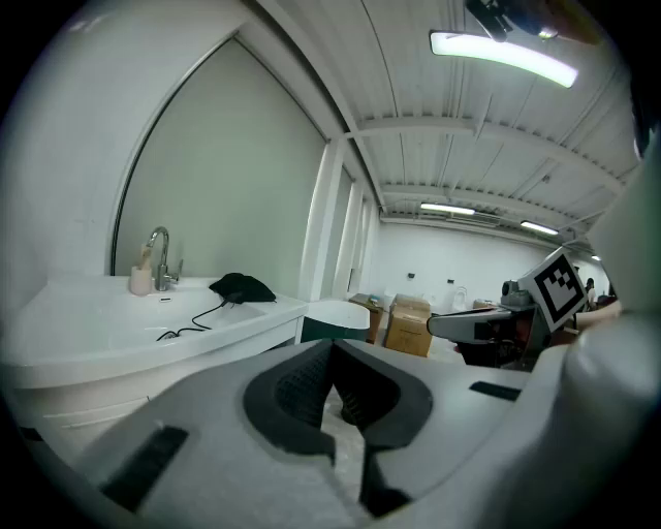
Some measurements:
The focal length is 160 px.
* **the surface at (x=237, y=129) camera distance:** 2.5 feet
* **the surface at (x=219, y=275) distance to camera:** 3.0 feet
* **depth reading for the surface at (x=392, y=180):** 9.8 feet
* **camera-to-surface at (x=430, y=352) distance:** 6.3 feet
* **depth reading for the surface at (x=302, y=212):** 5.3 feet
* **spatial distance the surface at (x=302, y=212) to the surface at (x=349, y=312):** 4.6 feet
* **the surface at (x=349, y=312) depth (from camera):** 6.7 feet
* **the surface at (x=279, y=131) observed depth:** 3.6 feet
